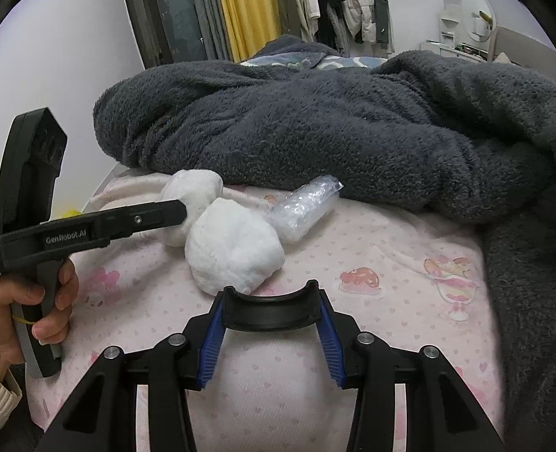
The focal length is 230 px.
Query: Of the point at x=91, y=284 and the point at x=409, y=308, which one is farther from the camera? Reply in plain English.
Result: Comparing how far the point at x=409, y=308 and the point at x=91, y=284 are from the camera, the farther is the point at x=91, y=284.
Query: Of the point at x=148, y=310 and the point at x=198, y=325, which one is farther from the camera? Reply in plain English.
Result: Comparing how far the point at x=198, y=325 and the point at x=148, y=310 are from the camera, the farther is the point at x=148, y=310.
Query: Of the point at x=102, y=96 and the point at x=95, y=272, which one is farther from the camera? Reply in plain English.
Result: Comparing how far the point at x=95, y=272 and the point at x=102, y=96 are from the camera, the farther is the point at x=102, y=96.
Query: Measure how far the point at x=91, y=284 and the point at x=148, y=310 are from each other. Use cm. Reply in plain English.
Result: Taking depth into account, the point at x=91, y=284 and the point at x=148, y=310 are 8.7 cm apart.
Query: How far off is the point at x=281, y=141 from whoever took this picture, in cm? Reply in plain English.
Result: The point at x=281, y=141 is at a depth of 19.8 cm.
